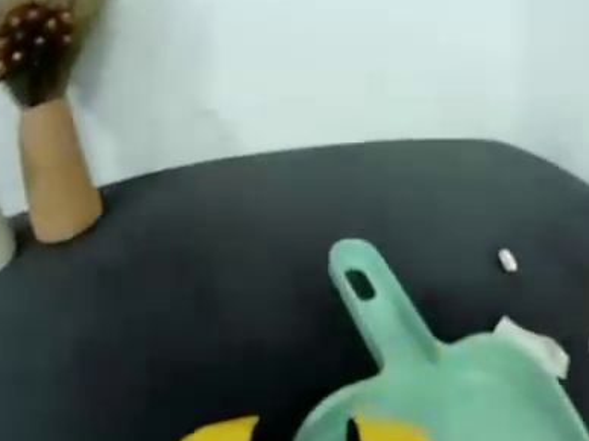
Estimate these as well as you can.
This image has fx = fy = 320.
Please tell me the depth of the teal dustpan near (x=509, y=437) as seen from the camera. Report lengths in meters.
0.105 m
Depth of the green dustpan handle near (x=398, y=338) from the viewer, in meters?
0.148 m
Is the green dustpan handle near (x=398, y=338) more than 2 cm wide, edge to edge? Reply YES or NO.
YES
